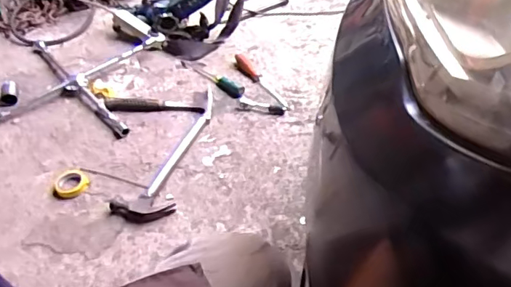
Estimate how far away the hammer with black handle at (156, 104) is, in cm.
136.7
